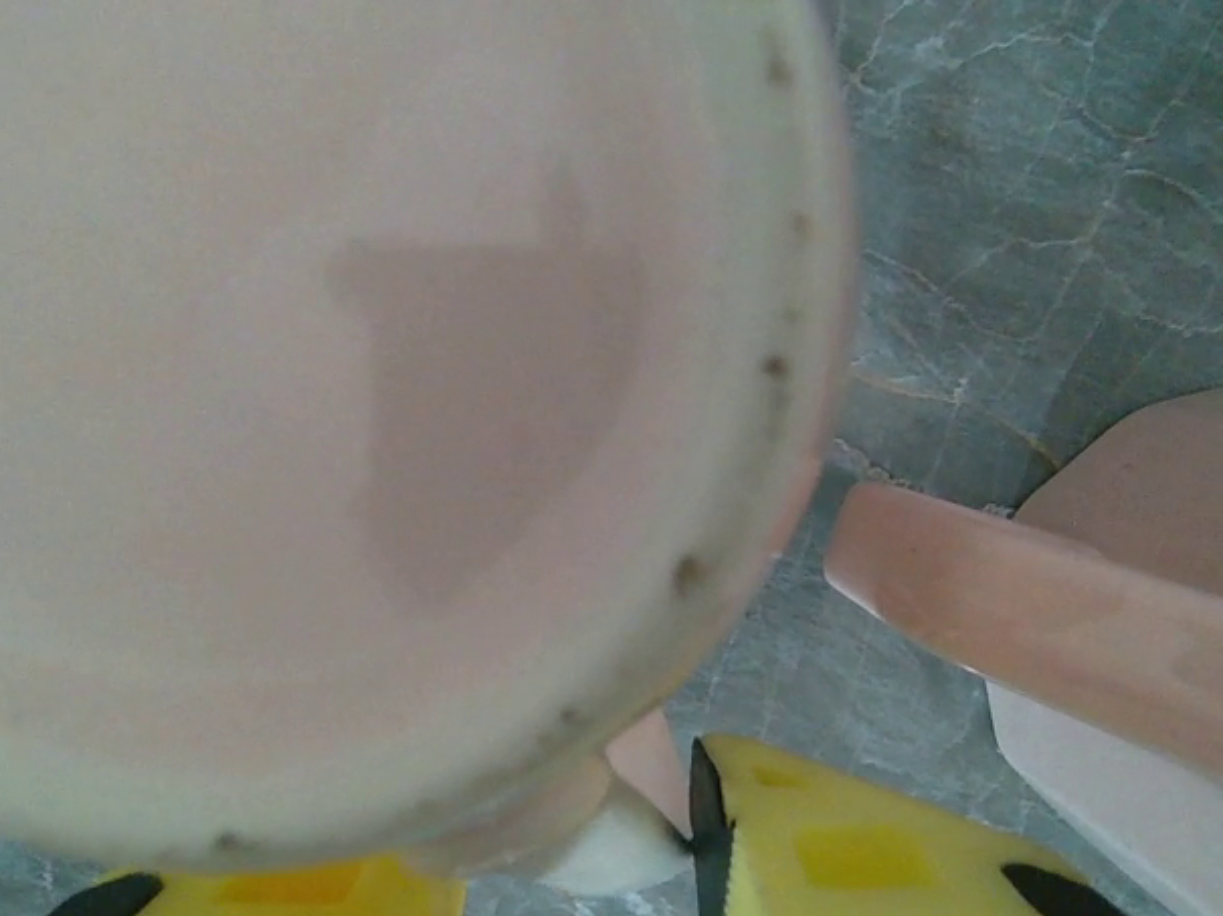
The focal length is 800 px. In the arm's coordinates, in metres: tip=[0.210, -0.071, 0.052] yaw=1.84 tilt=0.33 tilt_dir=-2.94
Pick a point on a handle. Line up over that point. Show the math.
Handle: pixel (1112, 646)
Where the gripper would land: (576, 781)
Offset right in the image ≈ 0.049 m
Offset up in the image ≈ 0.022 m
Image right, in the arm's axes = (cos(yaw), sin(yaw)) = (cos(1.84), sin(1.84)) = (-0.266, 0.964)
Image up, in the arm's axes = (-sin(yaw), cos(yaw)) = (-0.964, -0.266)
Move = offset right · image right + offset up · image up = 0.049 · (-0.266, 0.964) + 0.022 · (-0.964, -0.266) = (-0.034, 0.041) m
New position = tip + move = (0.210, -0.071) + (-0.034, 0.041) = (0.176, -0.030) m
Distance to move = √((-0.034)² + 0.041²) = 0.053 m
Lined up before moving (within 0.02 m)? 0.053 ≥ 0.02, so no
